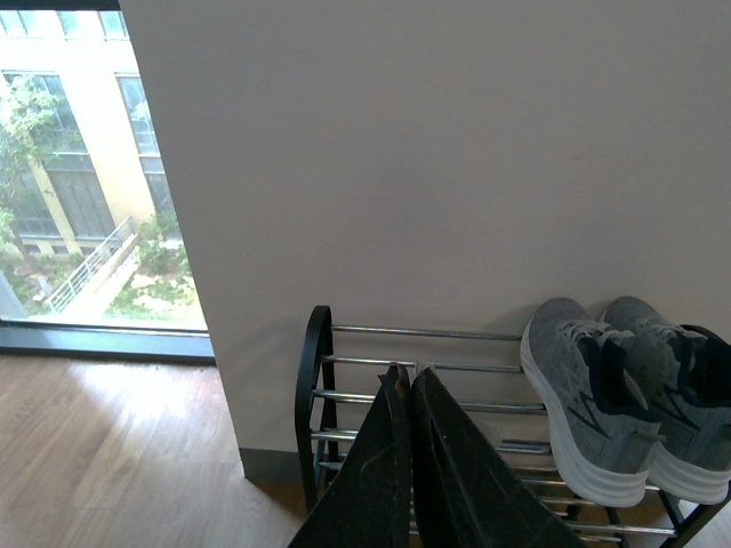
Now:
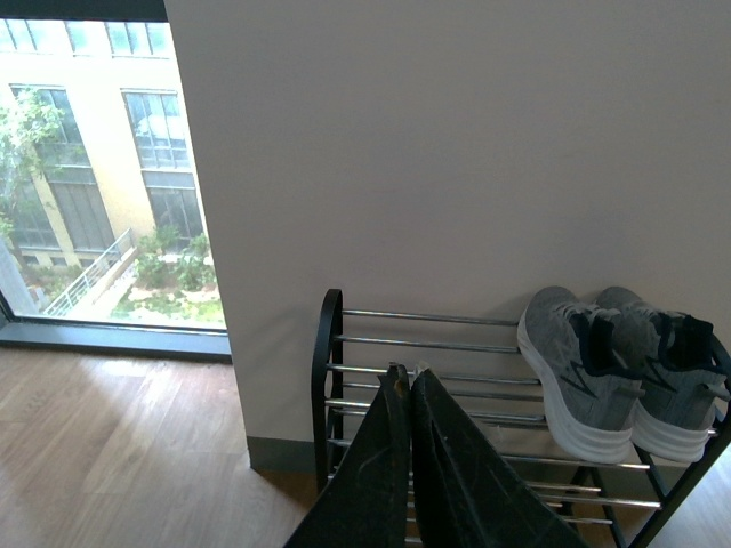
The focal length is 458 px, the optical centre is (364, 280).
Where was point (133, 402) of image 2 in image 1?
[123, 409]
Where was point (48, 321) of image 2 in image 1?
[36, 325]
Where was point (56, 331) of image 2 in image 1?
[44, 336]
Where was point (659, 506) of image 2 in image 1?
[673, 533]
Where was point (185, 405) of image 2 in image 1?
[178, 412]
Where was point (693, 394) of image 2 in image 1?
[719, 434]
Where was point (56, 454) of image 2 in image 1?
[44, 467]
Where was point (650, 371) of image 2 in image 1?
[668, 403]
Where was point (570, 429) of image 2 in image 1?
[579, 469]
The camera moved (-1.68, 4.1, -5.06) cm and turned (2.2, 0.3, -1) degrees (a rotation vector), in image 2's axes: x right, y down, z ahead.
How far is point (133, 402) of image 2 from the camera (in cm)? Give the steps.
Match in image 1: (123, 409)
Lens distortion: small
With the camera's turn undone = (123, 409) rotated by (-2.2, -0.3, 1) degrees = (115, 424)
Shift in y = 424 - 402 = 22 px
Pixels from centre = 424 - 280 = 144 px
Depth = (focal length * move down - pixels from centre * move ahead) / shift = (458 * 4.1 - 144 * (-5.06)) / 22 = (1877.8 - (-728.64)) / 22 = 2606.44 / 22 = 118.5 cm
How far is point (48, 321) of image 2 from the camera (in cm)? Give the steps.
Match in image 1: (36, 325)
Lens distortion: small
With the camera's turn undone = (36, 325) rotated by (-2.2, -0.3, 1) degrees = (30, 337)
Shift in x = 30 - 48 = -18 px
Pixels from centre = 30 - 364 = -334 px
Depth = (focal length * move right - pixels from centre * move ahead) / shift = (458 * (-1.68) - (-334) * (-5.06)) / (-18) = (-769.44 - 1690.04) / (-18) = -2459.48 / (-18) = 136.6 cm
